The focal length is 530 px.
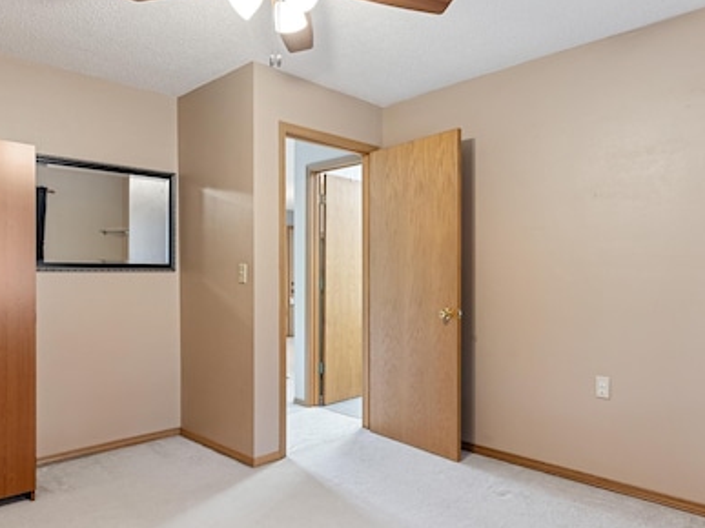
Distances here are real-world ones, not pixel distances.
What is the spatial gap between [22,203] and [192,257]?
1164mm

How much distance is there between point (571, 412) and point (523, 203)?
1204 mm

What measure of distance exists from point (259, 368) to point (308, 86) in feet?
5.81

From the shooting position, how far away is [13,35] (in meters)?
2.70

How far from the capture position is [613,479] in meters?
2.76

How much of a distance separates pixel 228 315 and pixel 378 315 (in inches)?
42.1

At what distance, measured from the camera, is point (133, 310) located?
343 cm

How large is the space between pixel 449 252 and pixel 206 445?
1957mm

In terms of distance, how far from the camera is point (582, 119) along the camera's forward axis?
2.93m

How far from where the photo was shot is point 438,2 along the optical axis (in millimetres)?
1866

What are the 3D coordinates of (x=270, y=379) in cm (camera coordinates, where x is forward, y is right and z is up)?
(312, -49, -69)

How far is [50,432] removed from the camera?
10.0 ft

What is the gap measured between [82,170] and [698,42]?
3.35m

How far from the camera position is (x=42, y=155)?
3060mm

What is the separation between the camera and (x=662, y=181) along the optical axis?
264cm

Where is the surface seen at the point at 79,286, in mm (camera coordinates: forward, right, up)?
(3194, -1657, -142)

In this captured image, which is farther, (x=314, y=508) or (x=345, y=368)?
(x=345, y=368)

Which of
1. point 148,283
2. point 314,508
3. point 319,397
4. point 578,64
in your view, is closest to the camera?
point 314,508

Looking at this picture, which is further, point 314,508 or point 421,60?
point 421,60

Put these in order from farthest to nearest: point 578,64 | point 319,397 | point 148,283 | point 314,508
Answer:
point 319,397 → point 148,283 → point 578,64 → point 314,508

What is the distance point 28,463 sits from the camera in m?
2.52

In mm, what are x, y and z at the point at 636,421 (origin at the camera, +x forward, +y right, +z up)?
(2689, 1421, -793)
